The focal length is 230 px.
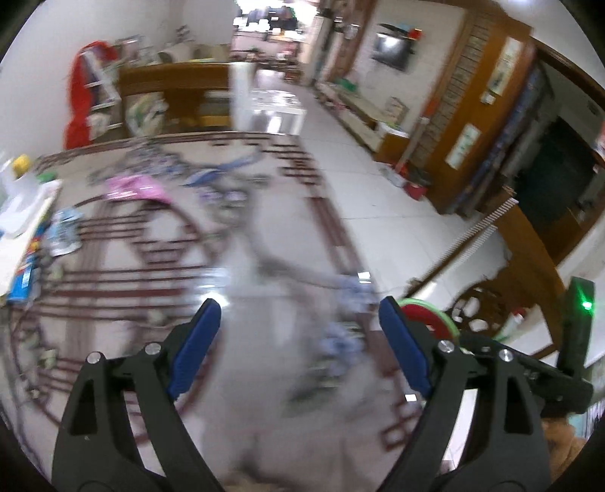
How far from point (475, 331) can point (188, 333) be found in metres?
0.641

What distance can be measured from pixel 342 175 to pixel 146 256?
1.882 metres

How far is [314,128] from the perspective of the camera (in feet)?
8.434

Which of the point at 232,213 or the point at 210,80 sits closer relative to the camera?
the point at 232,213

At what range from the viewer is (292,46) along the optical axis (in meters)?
3.806

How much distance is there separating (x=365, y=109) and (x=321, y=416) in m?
3.014

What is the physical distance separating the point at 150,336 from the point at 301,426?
0.208m

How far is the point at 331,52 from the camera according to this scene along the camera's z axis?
10.957 feet

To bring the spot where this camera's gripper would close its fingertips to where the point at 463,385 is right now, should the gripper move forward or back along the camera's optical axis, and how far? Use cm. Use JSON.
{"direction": "back", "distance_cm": 8.1}

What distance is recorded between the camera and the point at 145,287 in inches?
10.19

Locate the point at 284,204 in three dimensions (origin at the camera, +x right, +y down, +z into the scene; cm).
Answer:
(-3.0, -6.2, 42.7)

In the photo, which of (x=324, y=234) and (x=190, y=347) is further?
(x=324, y=234)

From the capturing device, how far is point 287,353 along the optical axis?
0.259 meters

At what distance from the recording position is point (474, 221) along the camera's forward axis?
87.50 inches

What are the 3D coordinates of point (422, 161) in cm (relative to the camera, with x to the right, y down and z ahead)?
(126.8, -79.3, 208.9)

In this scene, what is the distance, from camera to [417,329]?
3.25 inches

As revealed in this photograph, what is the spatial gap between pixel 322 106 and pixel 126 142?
11.441ft

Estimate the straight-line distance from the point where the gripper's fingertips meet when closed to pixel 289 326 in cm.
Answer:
17.3

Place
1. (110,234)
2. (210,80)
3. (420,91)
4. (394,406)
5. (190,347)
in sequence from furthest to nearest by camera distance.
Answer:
(420,91), (210,80), (110,234), (394,406), (190,347)

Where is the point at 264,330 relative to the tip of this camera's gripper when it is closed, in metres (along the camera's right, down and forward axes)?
(-0.044, 0.081, 0.141)

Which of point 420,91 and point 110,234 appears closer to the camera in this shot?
point 110,234

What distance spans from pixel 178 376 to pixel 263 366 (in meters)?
0.204

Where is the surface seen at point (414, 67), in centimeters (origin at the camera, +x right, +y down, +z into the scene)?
(133.0, -197.9, 193.7)

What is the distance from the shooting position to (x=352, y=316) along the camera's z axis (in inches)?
12.31

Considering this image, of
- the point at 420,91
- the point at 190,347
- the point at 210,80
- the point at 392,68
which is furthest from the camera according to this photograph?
the point at 392,68

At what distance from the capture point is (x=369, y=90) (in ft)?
8.962

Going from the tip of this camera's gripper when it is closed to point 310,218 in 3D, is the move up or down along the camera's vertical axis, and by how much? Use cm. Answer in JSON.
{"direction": "up", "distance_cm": 7.0}
